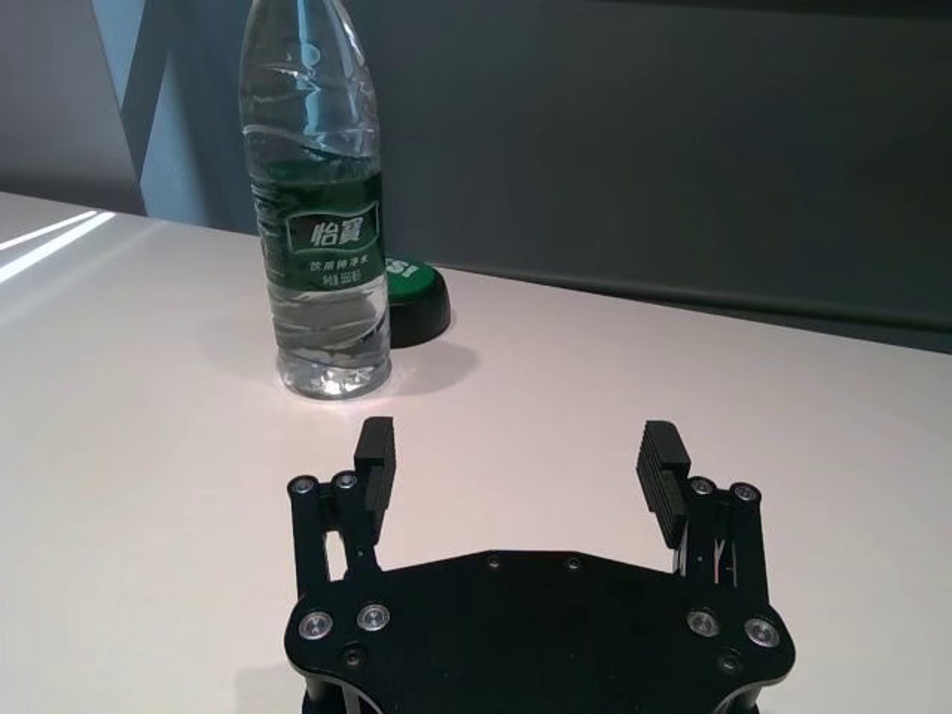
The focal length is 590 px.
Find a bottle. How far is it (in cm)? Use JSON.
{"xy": [308, 103], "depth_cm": 23.5}
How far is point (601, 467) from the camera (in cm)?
28.1
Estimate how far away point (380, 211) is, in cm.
27.9
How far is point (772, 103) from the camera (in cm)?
63.7
